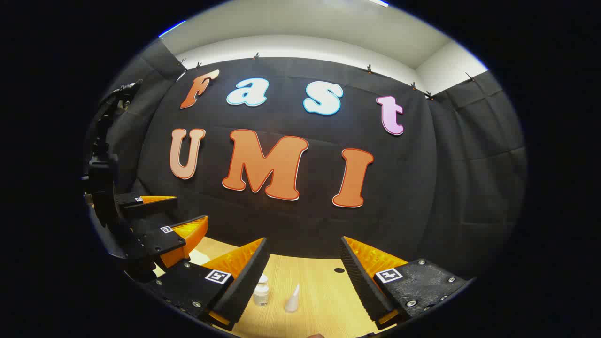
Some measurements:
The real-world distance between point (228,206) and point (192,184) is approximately 236 millimeters.
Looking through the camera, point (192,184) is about 599 millimeters away.
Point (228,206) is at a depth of 618 millimeters.
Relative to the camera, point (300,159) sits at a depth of 619 millimeters.
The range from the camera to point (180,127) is 605 millimeters.
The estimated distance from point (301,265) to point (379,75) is 1331 millimeters.
